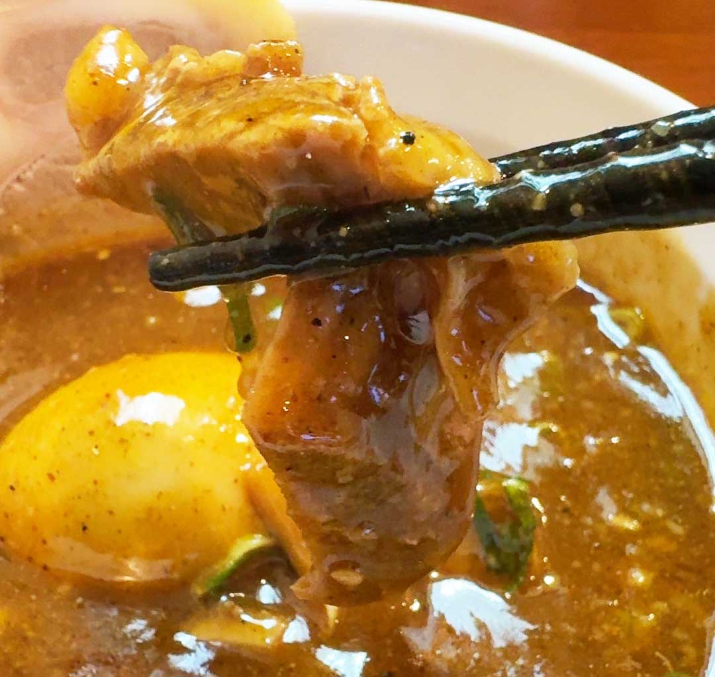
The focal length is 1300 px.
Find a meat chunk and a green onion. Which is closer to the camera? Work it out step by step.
Meat chunk: at (335, 336), depth: about 16.5 cm
Green onion: at (506, 525), depth: about 21.9 cm
Comparison: 16.5 < 21.9
Answer: meat chunk
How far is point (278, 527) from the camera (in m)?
0.213
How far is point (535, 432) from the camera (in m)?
0.238
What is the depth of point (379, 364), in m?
0.167
